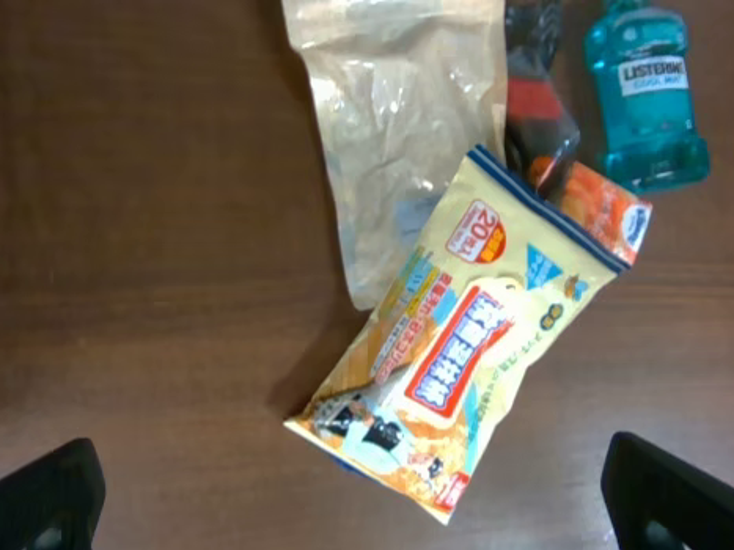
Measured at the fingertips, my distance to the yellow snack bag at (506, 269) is ten inches.
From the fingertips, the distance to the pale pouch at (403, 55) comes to twelve inches.
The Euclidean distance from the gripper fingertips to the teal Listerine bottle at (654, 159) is fifteen inches.
